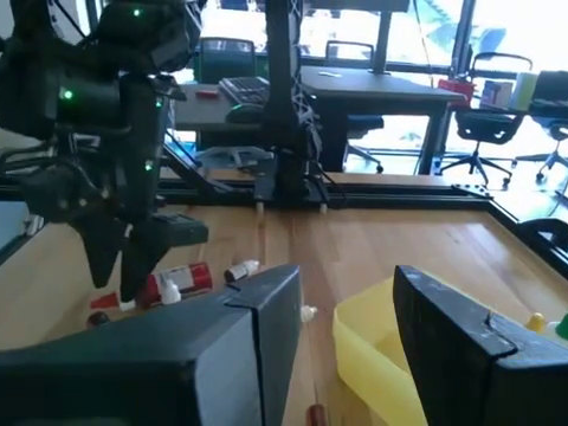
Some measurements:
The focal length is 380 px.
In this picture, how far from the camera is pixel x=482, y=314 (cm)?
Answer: 7.1 centimeters, roughly.
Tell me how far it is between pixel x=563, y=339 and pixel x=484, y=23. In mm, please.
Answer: About 3735 millimeters, straight-line.
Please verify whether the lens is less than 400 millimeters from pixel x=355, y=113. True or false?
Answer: false
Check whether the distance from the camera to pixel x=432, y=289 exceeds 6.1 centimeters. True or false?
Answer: true
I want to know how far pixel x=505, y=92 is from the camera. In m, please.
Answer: Close to 2.142 meters.
